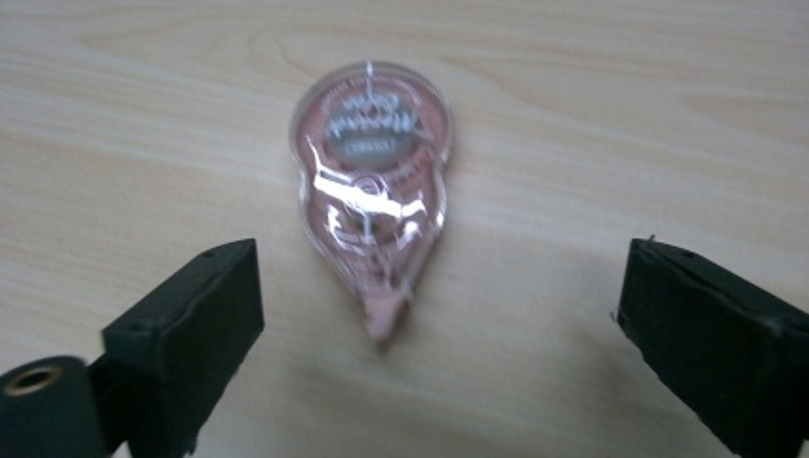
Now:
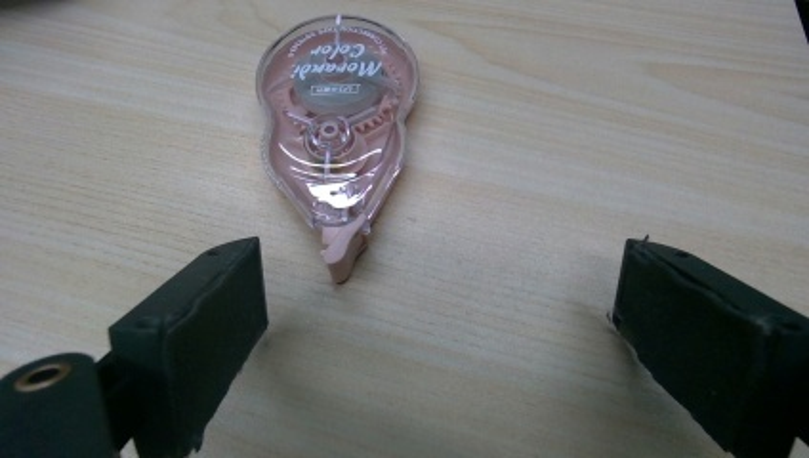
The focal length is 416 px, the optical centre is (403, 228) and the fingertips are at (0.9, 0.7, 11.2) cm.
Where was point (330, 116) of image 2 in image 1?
[367, 172]
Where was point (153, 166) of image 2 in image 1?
[193, 224]
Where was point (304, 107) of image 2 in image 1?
[338, 160]
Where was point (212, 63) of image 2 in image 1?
[244, 111]
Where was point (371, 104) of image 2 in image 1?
[406, 154]
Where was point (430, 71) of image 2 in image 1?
[464, 114]
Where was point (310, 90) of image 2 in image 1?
[344, 145]
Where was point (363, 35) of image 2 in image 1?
[396, 84]
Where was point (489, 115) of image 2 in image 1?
[526, 160]
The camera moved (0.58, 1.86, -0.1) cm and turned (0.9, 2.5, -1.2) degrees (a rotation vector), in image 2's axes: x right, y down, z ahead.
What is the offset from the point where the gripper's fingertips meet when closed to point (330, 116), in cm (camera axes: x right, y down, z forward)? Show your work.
Same point in image 1: (367, 172)
Lens distortion: small
Without the rotation = (367, 172) rotated by (-0.9, -2.5, 1.2) degrees = (350, 177)
Parallax in y = 177 − 116 = 61 px
Pixels from centre = 177 − 228 = -51 px
Depth = (focal length × move down − pixels from centre × move ahead) ÷ parallax = (416 × 1.86 − (-51) × (-0.1)) ÷ 61 = (773.76 − 5.1) ÷ 61 = 768.66 ÷ 61 = 12.6 cm
Right of the camera = (x − centre x) × depth ÷ focal length = (330 − 403) × 12.6 ÷ 416 = -2.2 cm
Down from the camera = (y − centre y) × depth ÷ focal length = (116 − 228) × 12.6 ÷ 416 = -3.4 cm
Offset = (right, down, depth) − fingertips = (-2.2, -3.4, 12.6) − (0.9, 0.7, 11.2) = (-3.1, -4.1, 1.4) cm
Between the fingers? no
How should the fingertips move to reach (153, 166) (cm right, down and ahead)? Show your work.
Same point in image 1: (193, 224)
Lens distortion: small
Without the rotation = (193, 224) rotated by (-0.9, -2.5, 1.2) degrees = (170, 226)
Parallax in y = 226 − 166 = 60 px
Pixels from centre = 226 − 228 = -2 px
Depth = (focal length × move down − pixels from centre × move ahead) ÷ parallax = (416 × 1.86 − (-2) × (-0.1)) ÷ 60 = (773.76 − 0.2) ÷ 60 = 773.56 ÷ 60 = 12.9 cm
Right of the camera = (x − centre x) × depth ÷ focal length = (153 − 403) × 12.9 ÷ 416 = -7.8 cm
Down from the camera = (y − centre y) × depth ÷ focal length = (166 − 228) × 12.9 ÷ 416 = -1.9 cm
Offset = (right, down, depth) − fingertips = (-7.8, -1.9, 12.9) − (0.9, 0.7, 11.2) = (-8.7, -2.6, 1.7) cm
Between the fingers? no
